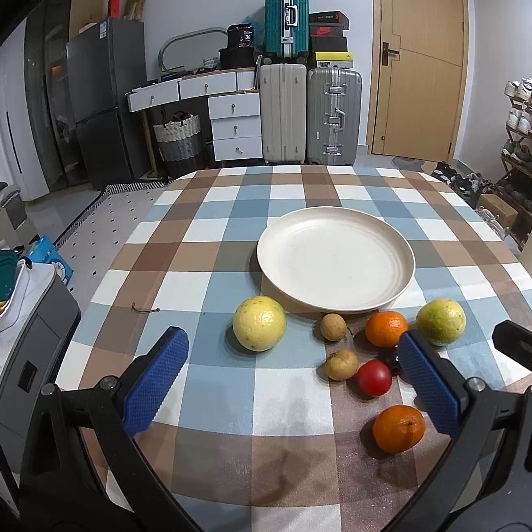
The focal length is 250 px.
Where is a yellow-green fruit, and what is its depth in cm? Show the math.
Location: (259, 318)
Endpoints: (239, 342), (279, 303)
Span in the image = sqrt((279 - 239)**2 + (342 - 303)**2) = 56 px
Physical span ~ 4.9 cm
Distance from the camera = focal length * physical span / span in the image = 250 * 4.9 / 56 = 21.9 cm
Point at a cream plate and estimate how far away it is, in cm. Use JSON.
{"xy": [337, 259], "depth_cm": 32.5}
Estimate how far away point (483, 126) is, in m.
1.761
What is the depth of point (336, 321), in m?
0.226
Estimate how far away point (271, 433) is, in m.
0.167
